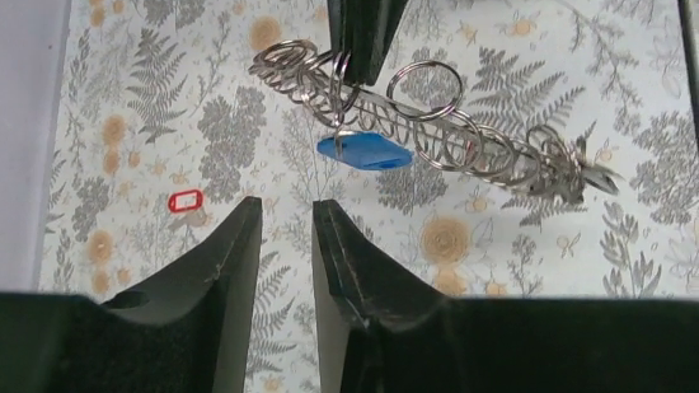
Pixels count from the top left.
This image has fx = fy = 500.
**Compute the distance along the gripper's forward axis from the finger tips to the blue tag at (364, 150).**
0.020 m

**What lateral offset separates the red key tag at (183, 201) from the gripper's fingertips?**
left: 0.121 m

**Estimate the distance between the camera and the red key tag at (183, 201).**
0.555 m

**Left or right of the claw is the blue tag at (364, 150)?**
right

